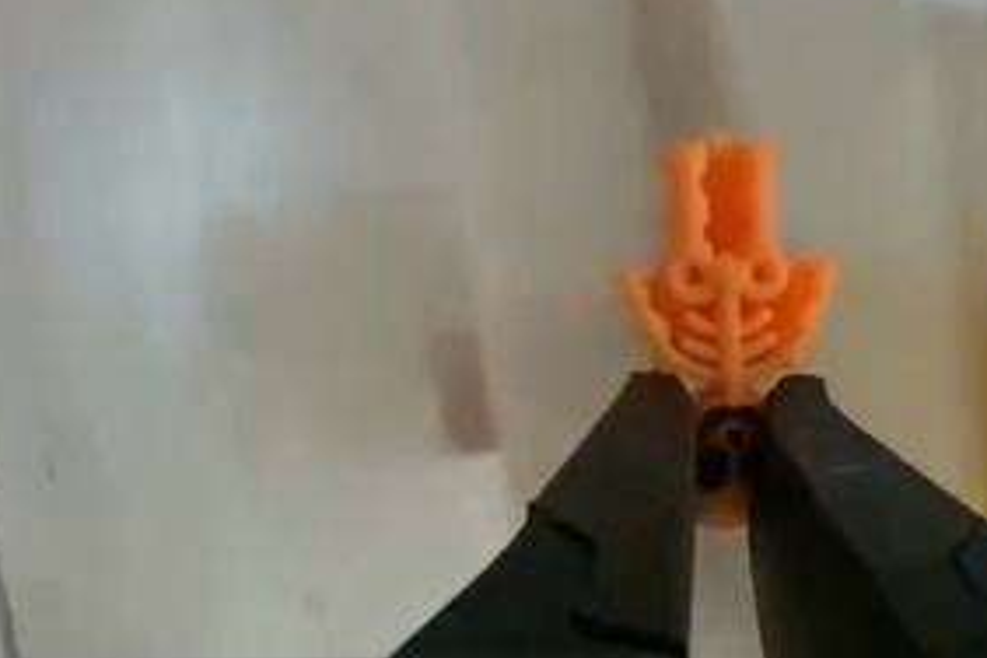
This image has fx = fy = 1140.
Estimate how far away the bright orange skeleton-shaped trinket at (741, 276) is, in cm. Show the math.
Actual span ~ 1.6 cm
Edge pixels: (666, 248), (820, 307)
Span in the image = sqrt((820 - 666)**2 + (307 - 248)**2) = 165 px
Depth = focal length * actual span / span in the image = 1140 * 1.6 / 165 = 11.1 cm
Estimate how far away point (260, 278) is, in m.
0.191
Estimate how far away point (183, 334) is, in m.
0.190
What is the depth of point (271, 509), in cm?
19.5
